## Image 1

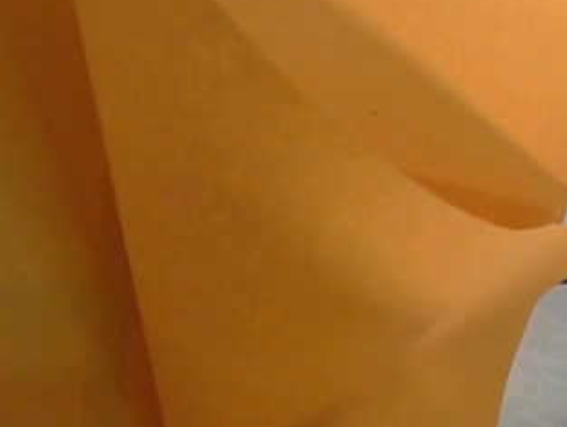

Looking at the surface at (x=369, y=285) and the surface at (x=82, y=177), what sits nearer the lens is the surface at (x=82, y=177).
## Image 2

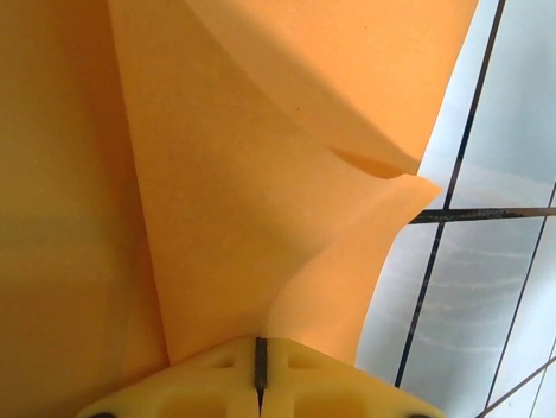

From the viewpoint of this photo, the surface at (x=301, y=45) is 8.1 centimetres away.
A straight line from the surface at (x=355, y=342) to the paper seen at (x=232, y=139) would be 7.1 centimetres long.
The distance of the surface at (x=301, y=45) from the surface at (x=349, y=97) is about 1.7 centimetres.
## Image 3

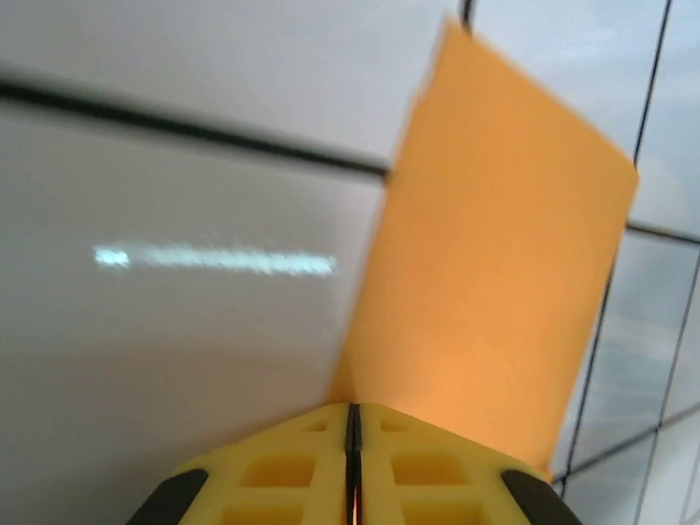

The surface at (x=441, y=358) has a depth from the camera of 11.0 centimetres.
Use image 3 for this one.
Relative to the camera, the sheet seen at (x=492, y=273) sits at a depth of 11.7 centimetres.
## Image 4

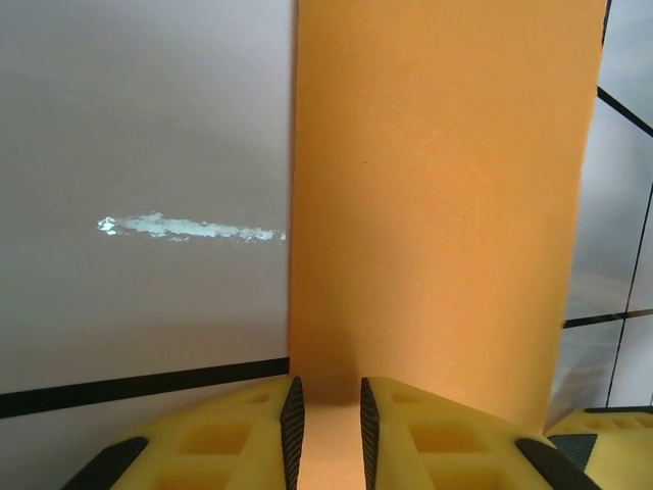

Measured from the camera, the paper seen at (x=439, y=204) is 11.5 centimetres away.
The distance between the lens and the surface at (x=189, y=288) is 7.6 centimetres.
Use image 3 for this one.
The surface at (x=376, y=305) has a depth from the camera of 9.4 centimetres.
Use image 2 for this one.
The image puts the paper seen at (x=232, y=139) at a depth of 7.5 centimetres.
